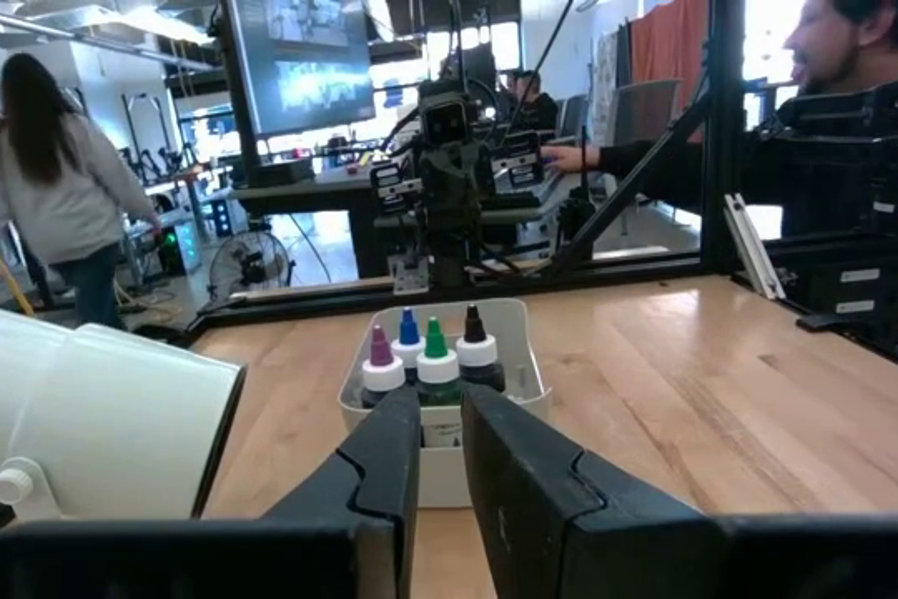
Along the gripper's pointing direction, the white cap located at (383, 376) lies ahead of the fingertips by 20 cm.
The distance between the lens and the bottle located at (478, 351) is 36 cm.
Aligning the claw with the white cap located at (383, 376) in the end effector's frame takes 1 cm to the left and 10 cm down.
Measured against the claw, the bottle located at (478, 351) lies right.
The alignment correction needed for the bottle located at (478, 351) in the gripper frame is 5 cm to the right and 10 cm down.
